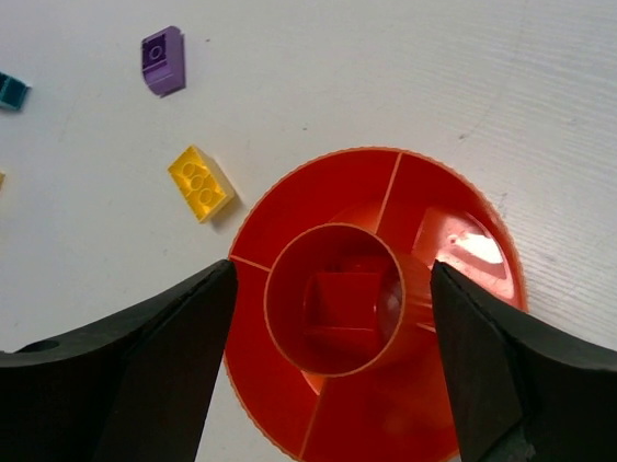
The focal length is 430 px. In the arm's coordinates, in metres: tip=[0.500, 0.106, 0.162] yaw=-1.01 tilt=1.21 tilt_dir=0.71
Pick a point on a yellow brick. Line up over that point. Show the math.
Yellow brick: at (205, 187)
Where the gripper would land: (366, 287)
Offset right in the image ≈ -0.164 m
Offset up in the image ≈ 0.098 m
Image right, in the arm's axes = (cos(yaw), sin(yaw)) = (cos(-1.01), sin(-1.01)) = (0.532, -0.847)
Image up, in the arm's axes = (-sin(yaw), cos(yaw)) = (0.847, 0.532)
Move = offset right · image right + offset up · image up = -0.164 · (0.532, -0.847) + 0.098 · (0.847, 0.532) = (-0.004, 0.191) m
Target = tip + move = (0.500, 0.106) + (-0.004, 0.191) = (0.496, 0.297) m
Distance to move = √((-0.004)² + 0.191²) = 0.191 m
Lined up to begin with (within 0.02 m)? 0.191 ≥ 0.02, so no
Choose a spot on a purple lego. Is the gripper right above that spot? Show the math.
Purple lego: at (164, 47)
Where the gripper would land: (366, 287)
Offset right in the image ≈ -0.227 m
Offset up in the image ≈ 0.246 m
Image right, in the arm's axes = (cos(yaw), sin(yaw)) = (cos(-1.01), sin(-1.01)) = (0.532, -0.847)
Image up, in the arm's axes = (-sin(yaw), cos(yaw)) = (0.847, 0.532)
Move = offset right · image right + offset up · image up = -0.227 · (0.532, -0.847) + 0.246 · (0.847, 0.532) = (0.088, 0.323) m
Target = tip + move = (0.500, 0.106) + (0.088, 0.323) = (0.588, 0.429) m
Distance to move = √(0.088² + 0.323²) = 0.335 m
Lined up (within 0.02 m)? 0.335 ≥ 0.02, so no
